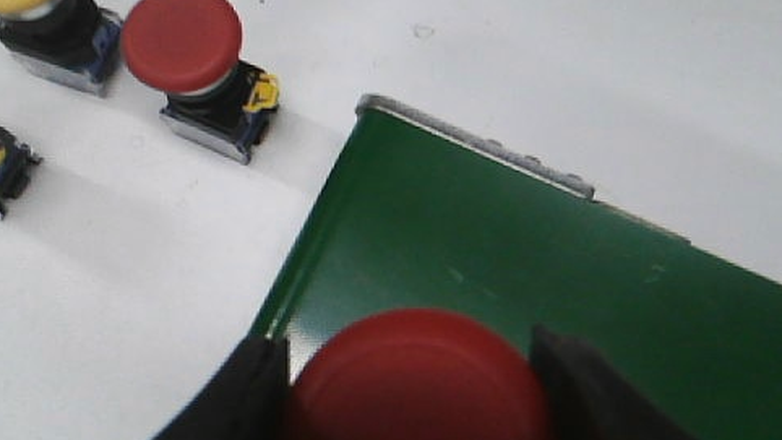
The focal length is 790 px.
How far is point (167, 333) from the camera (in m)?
0.300
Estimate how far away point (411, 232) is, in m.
0.244
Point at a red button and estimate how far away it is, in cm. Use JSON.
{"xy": [184, 31], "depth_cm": 25.3}
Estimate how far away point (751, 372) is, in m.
0.237
